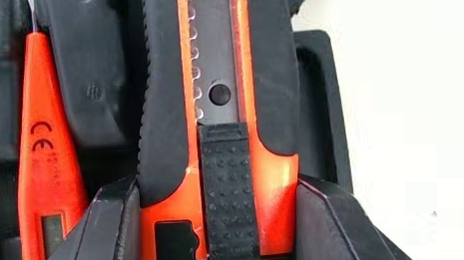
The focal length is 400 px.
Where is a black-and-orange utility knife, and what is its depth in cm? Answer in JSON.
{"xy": [216, 76], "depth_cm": 8.7}
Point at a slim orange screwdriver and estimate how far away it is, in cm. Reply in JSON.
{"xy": [47, 144], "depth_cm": 10.4}
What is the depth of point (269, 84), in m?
0.086
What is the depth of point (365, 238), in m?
0.065
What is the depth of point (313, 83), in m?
0.106
